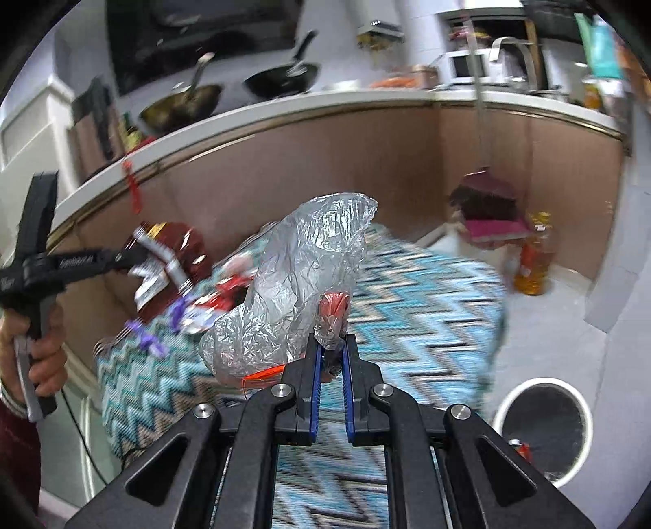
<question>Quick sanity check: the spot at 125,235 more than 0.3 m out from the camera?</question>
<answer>yes</answer>
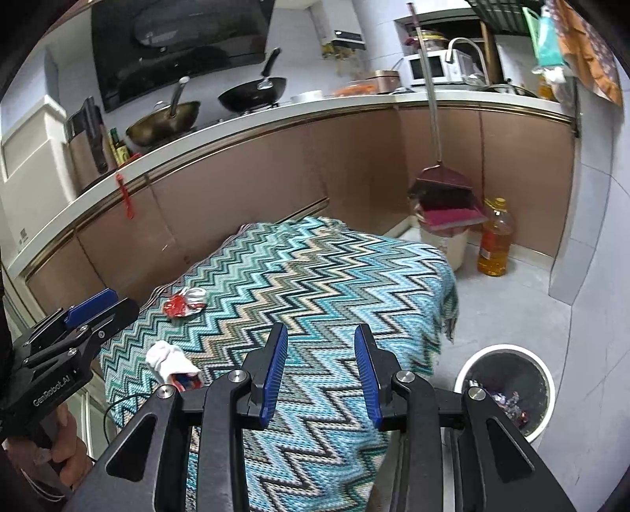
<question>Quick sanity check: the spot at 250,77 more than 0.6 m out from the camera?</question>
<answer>yes</answer>
